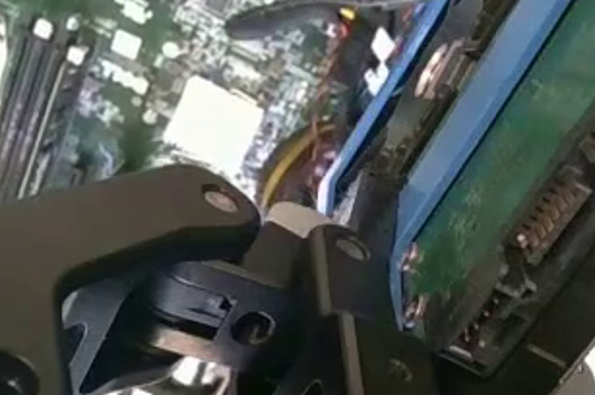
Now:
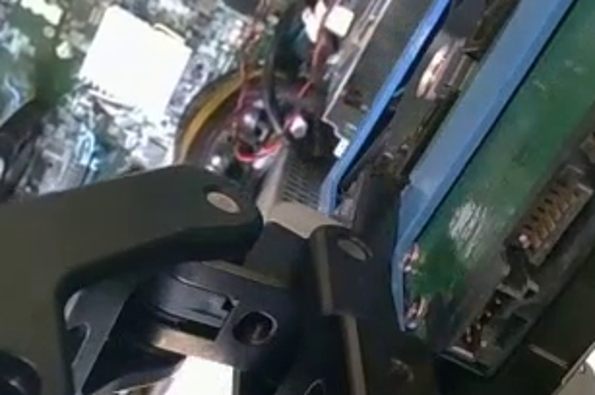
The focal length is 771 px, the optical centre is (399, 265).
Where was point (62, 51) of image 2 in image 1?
[148, 117]
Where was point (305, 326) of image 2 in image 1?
on the gripper
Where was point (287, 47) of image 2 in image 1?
[354, 104]
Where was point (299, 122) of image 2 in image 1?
hidden
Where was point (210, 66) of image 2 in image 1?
[279, 124]
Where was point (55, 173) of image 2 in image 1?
hidden
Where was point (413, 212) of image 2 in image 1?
moved
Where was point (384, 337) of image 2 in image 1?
on the gripper
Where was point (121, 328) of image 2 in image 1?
on the gripper
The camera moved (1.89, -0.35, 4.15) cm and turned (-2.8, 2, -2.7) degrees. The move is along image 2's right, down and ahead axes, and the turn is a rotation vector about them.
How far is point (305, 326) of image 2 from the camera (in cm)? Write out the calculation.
In image 1: it moves with the camera, so can't triangulate
Depth by eye ≈ 10.3 cm
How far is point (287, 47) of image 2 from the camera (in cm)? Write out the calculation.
In image 1: (354, 104)
Lens distortion: small
Without the rotation = (354, 104) rotated by (2.8, -2, 2.7) degrees = (335, 61)
Parallax in x = 335 - 287 = 48 px
Pixels from centre = 335 - 399 = -64 px
Depth = (focal length · move right - pixels from centre · move ahead) / parallax = (771 · 1.89 - (-64) · 4.15) / 48 = (1457.19 - (-265.6)) / 48 = 1722.79 / 48 = 35.9 cm
